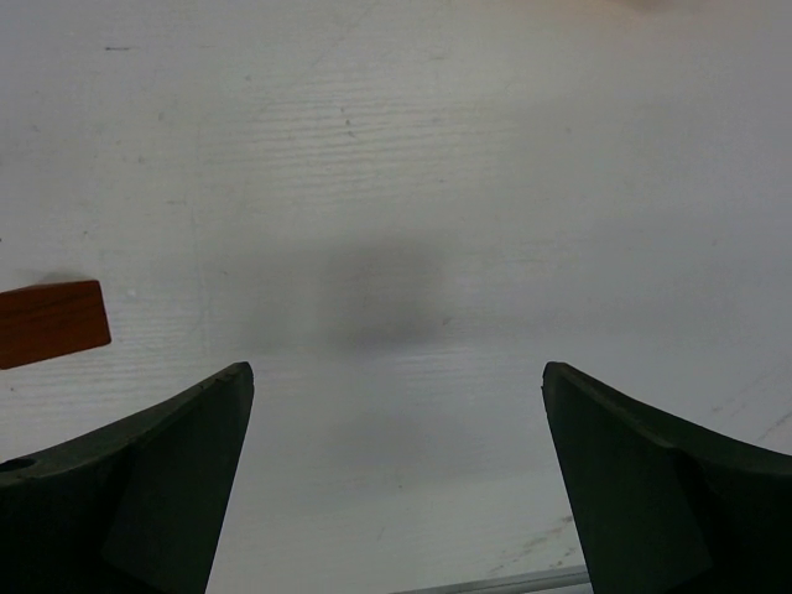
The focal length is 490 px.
Where's the dark reddish-brown block relative to the claw, left or right?
left

Give the along-axis distance from the fingertip plane to the dark reddish-brown block. (in cm) Leave out the unit.
3.7

